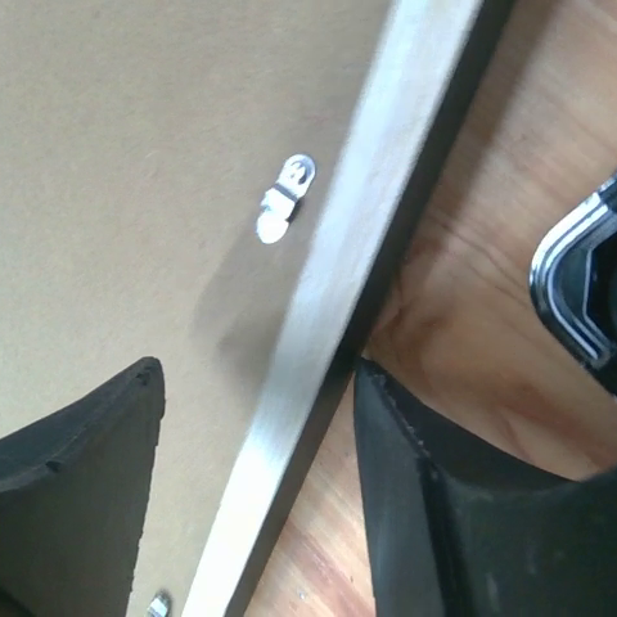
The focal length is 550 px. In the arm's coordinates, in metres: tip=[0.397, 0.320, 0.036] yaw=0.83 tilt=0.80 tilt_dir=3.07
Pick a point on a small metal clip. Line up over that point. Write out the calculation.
Small metal clip: pixel (288, 189)
Going straight down, the gripper lands at: (263, 365)
Error right in the image ≈ 0.009 m
Error up in the image ≈ 0.049 m
Image right, in the arm's axes = (cos(yaw), sin(yaw)) = (cos(0.83), sin(0.83)) = (0.675, 0.738)
Image up, in the arm's axes = (-sin(yaw), cos(yaw)) = (-0.738, 0.675)
Move = error right * image right + error up * image up = 0.009 * (0.675, 0.738) + 0.049 * (-0.738, 0.675) = (-0.030, 0.040) m
New position = tip + move = (0.397, 0.320) + (-0.030, 0.040) = (0.367, 0.360) m
Distance to move = sqrt((-0.030)^2 + 0.040^2) = 0.050 m
Already lined up (within 0.02 m)? 0.050 >= 0.02, so no
